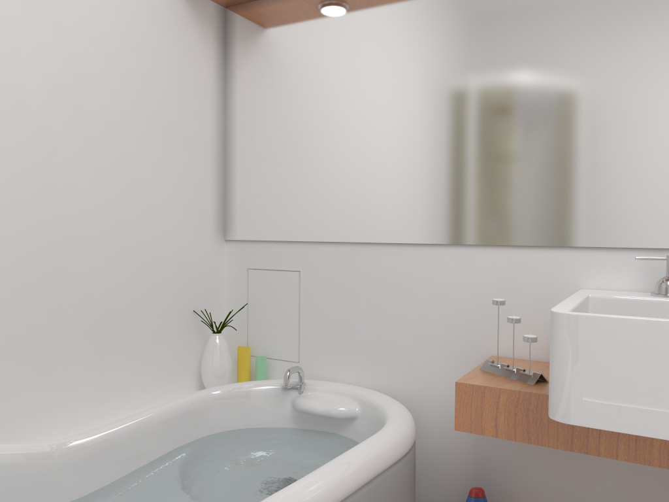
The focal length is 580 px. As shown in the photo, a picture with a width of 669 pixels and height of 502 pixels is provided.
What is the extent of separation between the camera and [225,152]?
2227mm

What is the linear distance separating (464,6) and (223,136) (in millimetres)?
989

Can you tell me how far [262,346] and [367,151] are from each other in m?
0.83

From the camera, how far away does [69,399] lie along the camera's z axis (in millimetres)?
1667

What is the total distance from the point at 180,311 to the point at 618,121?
1.50 metres

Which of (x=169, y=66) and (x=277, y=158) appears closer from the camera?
(x=169, y=66)

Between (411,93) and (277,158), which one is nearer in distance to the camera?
(411,93)

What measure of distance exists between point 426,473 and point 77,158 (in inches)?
56.8

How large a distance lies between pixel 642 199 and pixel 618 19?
489 millimetres

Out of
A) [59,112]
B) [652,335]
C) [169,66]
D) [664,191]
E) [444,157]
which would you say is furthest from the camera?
[169,66]

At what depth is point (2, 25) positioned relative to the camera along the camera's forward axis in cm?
147

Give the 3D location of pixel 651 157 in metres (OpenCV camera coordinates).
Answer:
(0.83, -0.24, 1.52)

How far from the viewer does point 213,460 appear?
1.62 metres

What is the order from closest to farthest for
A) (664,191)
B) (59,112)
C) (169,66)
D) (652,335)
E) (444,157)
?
(652,335) < (664,191) < (59,112) < (444,157) < (169,66)

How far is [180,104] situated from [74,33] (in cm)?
43

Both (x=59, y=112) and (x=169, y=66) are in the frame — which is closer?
(x=59, y=112)

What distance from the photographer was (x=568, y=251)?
1637 millimetres

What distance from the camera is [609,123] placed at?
157 centimetres

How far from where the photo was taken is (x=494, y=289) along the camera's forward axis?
5.72 feet

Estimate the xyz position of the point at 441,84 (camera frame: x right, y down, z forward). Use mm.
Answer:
(334, -516, 1798)

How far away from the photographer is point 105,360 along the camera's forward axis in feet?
5.81

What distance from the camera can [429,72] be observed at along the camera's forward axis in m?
1.82

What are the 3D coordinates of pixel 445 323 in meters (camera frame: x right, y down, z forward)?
(0.35, 0.23, 1.82)
